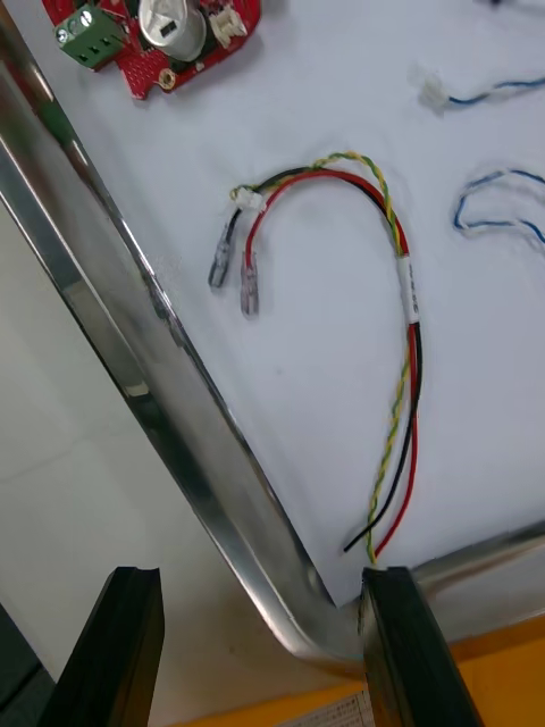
The metal tray at (172, 375) to the spot at (359, 508), how far, in m? -> 0.094 meters
Hey, which is nearer the camera, the spot at (359, 508) or the spot at (98, 725)? -> the spot at (98, 725)
What is the depth value of the metal tray at (172, 375), in m? -> 0.162 meters
What's the straight distance from the spot at (221, 401) over to the spot at (301, 308), in m? -> 0.049 meters
Now find how far the spot at (116, 272) is from the spot at (225, 88). In m, please. -> 0.073 meters
In this image, is the spot at (506, 393) over 0.1 meters away from the camera? -> yes
